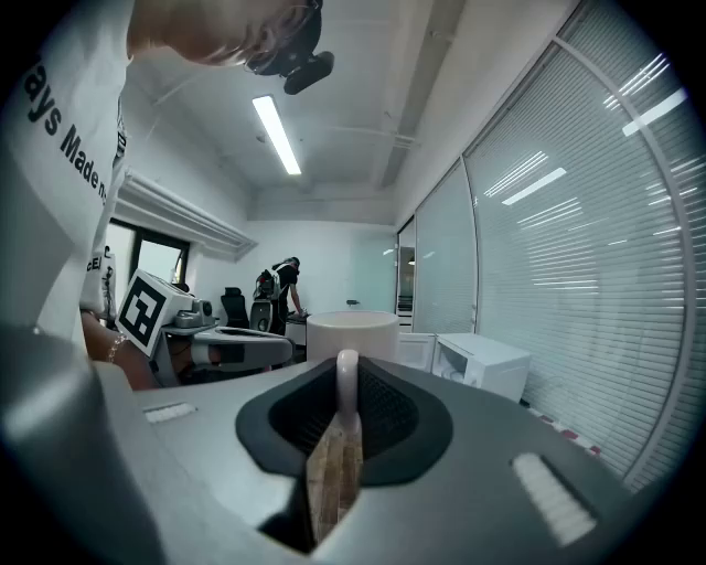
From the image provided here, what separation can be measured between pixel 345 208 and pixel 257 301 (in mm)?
2626

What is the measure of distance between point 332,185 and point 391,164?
1380 millimetres

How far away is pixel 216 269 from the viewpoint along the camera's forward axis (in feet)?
9.377

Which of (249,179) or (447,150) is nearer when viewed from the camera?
(447,150)

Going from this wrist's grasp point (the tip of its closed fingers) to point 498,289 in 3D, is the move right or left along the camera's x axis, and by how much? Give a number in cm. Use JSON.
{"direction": "right", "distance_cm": 89.8}

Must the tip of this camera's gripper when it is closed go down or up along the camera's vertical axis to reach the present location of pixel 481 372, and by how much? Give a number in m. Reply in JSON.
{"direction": "down", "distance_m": 0.300}

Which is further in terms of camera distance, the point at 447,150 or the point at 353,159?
the point at 353,159

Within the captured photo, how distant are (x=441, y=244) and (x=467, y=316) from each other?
0.787 metres

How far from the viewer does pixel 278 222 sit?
11.218 feet

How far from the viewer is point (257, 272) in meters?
3.319

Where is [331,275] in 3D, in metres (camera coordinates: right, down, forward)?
(-0.396, -0.046, 3.296)

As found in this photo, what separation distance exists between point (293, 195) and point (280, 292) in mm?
2562

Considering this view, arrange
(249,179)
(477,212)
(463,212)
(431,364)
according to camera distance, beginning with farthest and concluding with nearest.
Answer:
(249,179), (463,212), (477,212), (431,364)

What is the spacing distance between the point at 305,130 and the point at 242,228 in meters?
2.488

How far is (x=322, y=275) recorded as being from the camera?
3298 mm

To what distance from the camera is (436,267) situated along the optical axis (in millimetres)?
1645

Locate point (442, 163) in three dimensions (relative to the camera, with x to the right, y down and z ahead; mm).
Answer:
(958, -1192, 1415)

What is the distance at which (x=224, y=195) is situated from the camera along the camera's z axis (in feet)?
8.637

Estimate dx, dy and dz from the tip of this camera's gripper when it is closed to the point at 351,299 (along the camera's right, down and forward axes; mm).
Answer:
(7, 380, 3139)

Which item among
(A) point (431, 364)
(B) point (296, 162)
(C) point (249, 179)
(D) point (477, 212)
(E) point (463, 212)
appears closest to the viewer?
(A) point (431, 364)

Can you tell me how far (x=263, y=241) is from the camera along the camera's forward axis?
3381 mm

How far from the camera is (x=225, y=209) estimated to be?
2.744 m

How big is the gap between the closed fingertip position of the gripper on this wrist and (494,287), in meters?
1.162

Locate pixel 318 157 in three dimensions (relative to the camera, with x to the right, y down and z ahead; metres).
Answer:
(-0.617, -2.249, 2.685)

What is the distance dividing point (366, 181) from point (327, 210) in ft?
3.660

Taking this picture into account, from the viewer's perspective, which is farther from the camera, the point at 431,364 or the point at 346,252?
the point at 346,252

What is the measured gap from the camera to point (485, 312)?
90.1 centimetres
